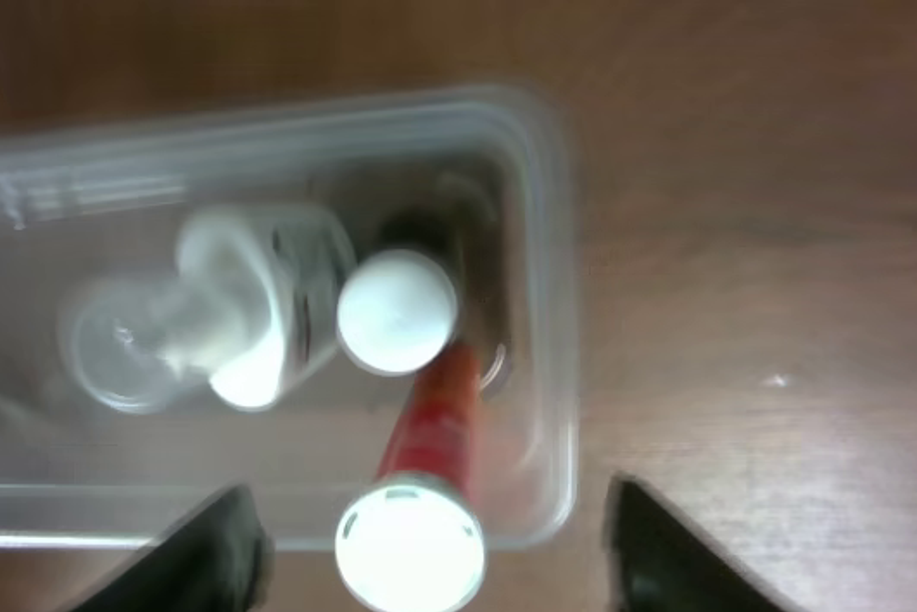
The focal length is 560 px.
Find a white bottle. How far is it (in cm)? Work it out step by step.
Pixel: (273, 244)
Endpoints: (251, 209), (299, 380)
Apparent size = √((299 − 251)² + (380 − 209)²) = 178 px
Real size ≈ 5.6 cm
Distance from the camera = focal length × real size ÷ apparent size = 560 × 5.6 ÷ 178 = 17.6 cm
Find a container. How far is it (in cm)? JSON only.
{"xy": [9, 465], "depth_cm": 31.5}
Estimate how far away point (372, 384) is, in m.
0.273
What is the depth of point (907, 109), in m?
0.218
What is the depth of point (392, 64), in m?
0.243
